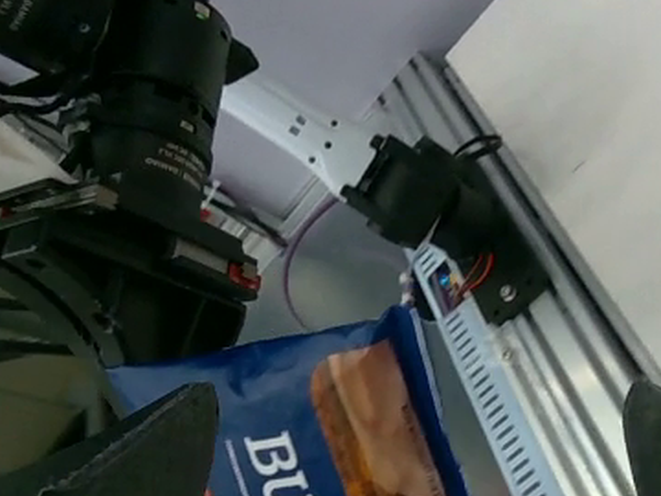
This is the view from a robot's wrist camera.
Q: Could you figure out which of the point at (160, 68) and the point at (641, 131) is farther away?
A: The point at (641, 131).
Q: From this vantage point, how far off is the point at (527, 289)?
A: 59.7 centimetres.
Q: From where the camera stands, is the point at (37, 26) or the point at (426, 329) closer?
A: The point at (37, 26).
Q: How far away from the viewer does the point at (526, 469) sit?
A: 53.7 centimetres.
